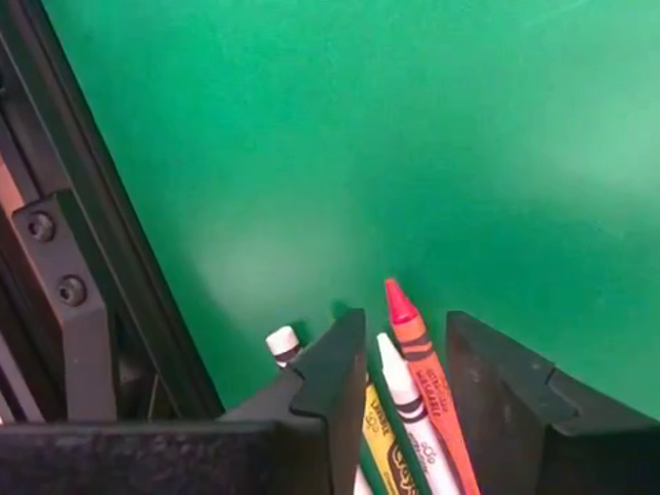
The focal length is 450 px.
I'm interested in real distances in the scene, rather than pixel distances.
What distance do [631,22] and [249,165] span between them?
0.347 feet

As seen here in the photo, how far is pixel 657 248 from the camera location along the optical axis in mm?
106

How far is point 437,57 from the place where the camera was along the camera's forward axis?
11.3cm

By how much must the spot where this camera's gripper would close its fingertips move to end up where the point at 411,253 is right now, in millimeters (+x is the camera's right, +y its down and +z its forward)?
(4, -18, 19)

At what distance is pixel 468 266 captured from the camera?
4.82 inches

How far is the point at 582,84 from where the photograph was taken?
10.4cm

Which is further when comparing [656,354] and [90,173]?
[90,173]

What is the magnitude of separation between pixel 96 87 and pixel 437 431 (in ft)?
0.493

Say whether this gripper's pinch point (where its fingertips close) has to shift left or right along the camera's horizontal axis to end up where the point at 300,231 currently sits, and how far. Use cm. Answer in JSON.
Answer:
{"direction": "left", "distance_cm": 2.8}

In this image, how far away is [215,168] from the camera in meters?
0.141

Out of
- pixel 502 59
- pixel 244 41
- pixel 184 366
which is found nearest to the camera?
pixel 502 59

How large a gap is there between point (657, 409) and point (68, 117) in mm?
193

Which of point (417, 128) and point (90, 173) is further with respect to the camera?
point (90, 173)

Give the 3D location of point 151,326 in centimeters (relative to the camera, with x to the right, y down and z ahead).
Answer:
(-5.5, 2.5, 14.3)

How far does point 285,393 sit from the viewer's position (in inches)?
2.56

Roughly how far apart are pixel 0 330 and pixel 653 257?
20.2 centimetres

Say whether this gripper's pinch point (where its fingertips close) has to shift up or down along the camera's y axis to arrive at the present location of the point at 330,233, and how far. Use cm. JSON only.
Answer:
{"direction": "up", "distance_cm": 2.4}

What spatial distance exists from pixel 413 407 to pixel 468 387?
0.047 m

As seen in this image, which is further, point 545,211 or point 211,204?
point 211,204

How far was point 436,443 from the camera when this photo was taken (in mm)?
129

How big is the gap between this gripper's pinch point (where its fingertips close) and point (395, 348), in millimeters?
25

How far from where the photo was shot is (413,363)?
12.6 centimetres

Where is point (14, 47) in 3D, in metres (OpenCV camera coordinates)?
(-0.090, -0.057, 0.135)

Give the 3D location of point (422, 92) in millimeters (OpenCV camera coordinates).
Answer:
(25, -41, 116)

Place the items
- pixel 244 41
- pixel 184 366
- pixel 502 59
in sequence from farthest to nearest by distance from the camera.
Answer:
pixel 184 366, pixel 244 41, pixel 502 59

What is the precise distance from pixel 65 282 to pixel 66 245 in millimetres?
11

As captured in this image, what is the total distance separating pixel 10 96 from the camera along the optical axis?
13.6 cm
